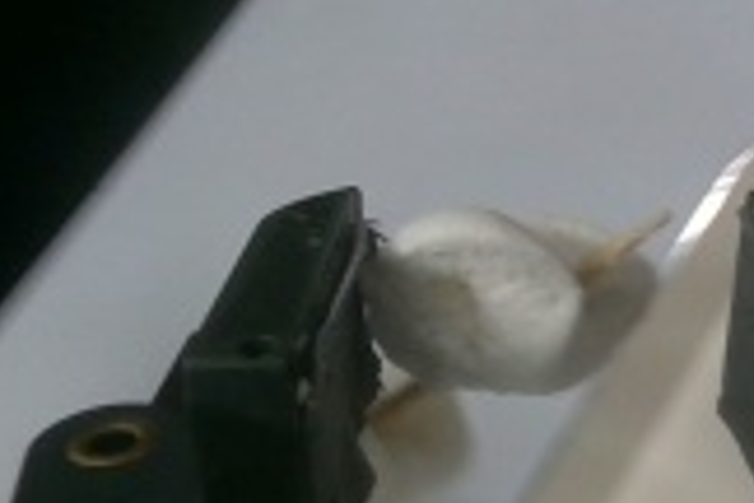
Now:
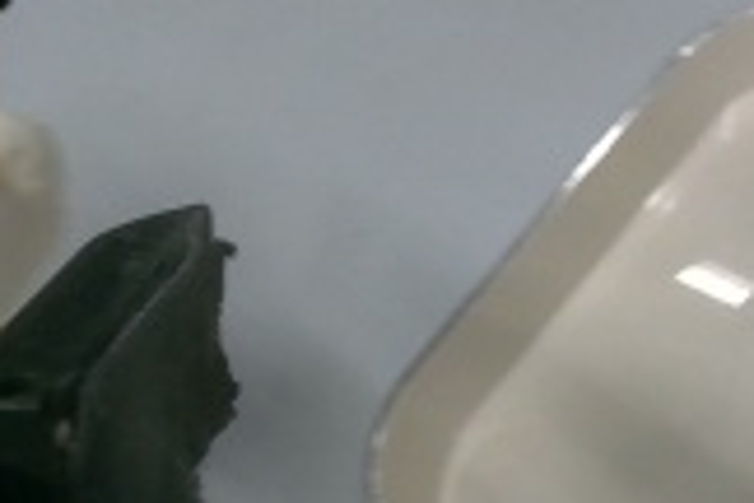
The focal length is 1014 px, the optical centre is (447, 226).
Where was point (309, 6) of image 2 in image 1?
[377, 159]
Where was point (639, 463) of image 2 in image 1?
out of view
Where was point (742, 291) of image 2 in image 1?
out of view
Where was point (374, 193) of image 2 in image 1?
hidden
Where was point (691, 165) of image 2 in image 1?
out of view
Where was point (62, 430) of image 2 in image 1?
on the gripper
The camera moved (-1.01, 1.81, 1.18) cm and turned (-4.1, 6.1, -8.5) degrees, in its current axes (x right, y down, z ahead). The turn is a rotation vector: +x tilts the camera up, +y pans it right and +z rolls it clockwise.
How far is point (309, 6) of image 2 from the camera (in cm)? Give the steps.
Same point in image 1: (377, 159)
Lens distortion: small
With the camera's turn undone = (377, 159) rotated by (4.1, -6.1, 8.5) degrees = (283, 67)
Shift in y = 67 - 6 = 61 px
Pixels from centre = 67 - 226 = -159 px
Depth = (focal length · move down - pixels from centre · move ahead) / shift = (1014 · 1.81 - (-159) · 1.18) / 61 = (1835.34 - (-187.62)) / 61 = 2022.96 / 61 = 33.2 cm
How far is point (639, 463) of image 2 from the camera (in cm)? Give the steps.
Same point in image 1: out of view, so can't triangulate
Depth by eye ≈ 19.5 cm
